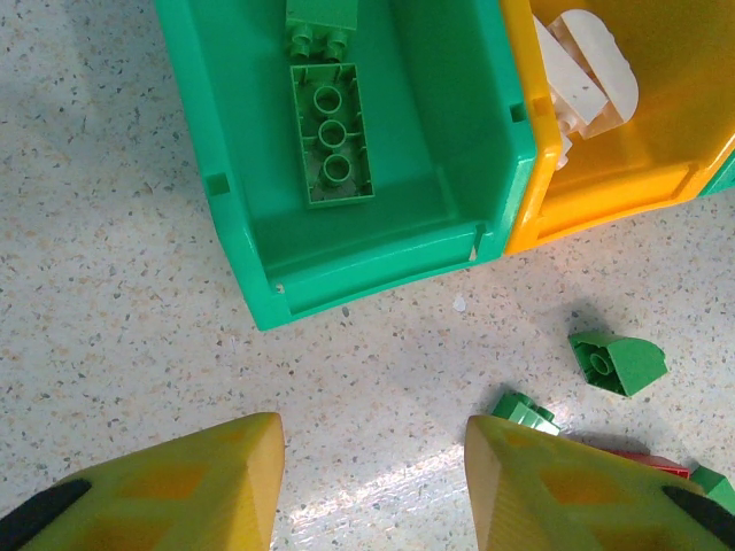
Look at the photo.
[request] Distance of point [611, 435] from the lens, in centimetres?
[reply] 26.7cm
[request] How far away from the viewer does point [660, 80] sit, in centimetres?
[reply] 23.5cm
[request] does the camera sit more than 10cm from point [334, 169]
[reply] yes
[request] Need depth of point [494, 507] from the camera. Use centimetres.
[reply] 7.3cm
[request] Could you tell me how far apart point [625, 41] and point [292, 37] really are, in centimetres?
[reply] 18.5cm
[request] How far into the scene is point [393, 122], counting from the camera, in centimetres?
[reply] 23.3cm
